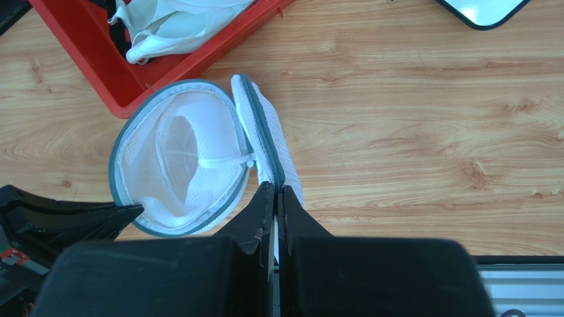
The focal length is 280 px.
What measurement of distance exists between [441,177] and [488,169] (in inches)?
2.45

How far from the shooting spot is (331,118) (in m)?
0.388

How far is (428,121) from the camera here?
1.237 ft

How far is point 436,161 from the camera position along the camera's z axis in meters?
0.383

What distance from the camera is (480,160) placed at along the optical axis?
0.377 meters

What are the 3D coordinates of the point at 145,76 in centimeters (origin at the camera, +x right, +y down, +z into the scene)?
(-18.8, -11.4, 39.9)

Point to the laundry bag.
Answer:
(179, 159)

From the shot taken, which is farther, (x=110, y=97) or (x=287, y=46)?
(x=287, y=46)

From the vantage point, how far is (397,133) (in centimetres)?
38.3

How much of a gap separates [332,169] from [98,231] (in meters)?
0.286

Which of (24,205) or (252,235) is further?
(24,205)

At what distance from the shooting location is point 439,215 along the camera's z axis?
0.392 meters

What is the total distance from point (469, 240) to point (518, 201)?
0.269ft

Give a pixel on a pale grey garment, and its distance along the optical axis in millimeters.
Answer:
(179, 23), 294 millimeters

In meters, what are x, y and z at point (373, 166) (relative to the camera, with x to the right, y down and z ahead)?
(0.131, 0.013, 0.391)

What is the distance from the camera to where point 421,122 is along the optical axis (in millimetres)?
378

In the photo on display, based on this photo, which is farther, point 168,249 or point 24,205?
point 24,205

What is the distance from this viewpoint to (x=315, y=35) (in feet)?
1.234

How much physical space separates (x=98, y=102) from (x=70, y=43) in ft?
0.343
